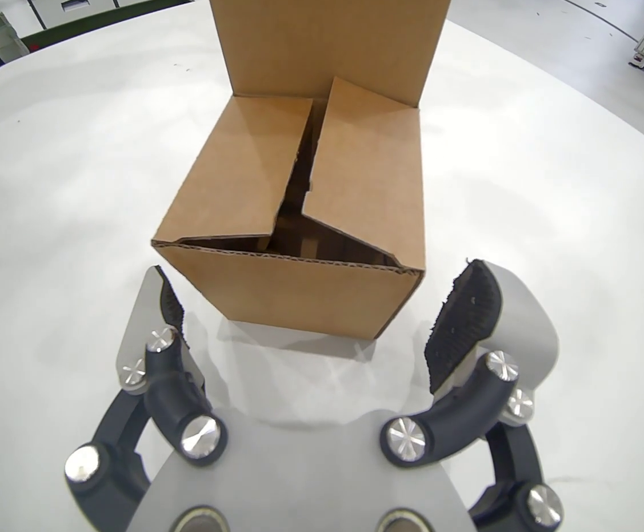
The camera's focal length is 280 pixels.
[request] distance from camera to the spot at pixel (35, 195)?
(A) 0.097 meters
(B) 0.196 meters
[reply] B
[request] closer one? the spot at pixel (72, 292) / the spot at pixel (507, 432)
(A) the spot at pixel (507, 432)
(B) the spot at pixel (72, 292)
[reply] A
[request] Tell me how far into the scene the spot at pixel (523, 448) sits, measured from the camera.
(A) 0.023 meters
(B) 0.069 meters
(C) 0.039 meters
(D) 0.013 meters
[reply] B
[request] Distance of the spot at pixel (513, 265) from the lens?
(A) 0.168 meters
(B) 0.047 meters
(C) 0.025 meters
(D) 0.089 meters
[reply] A
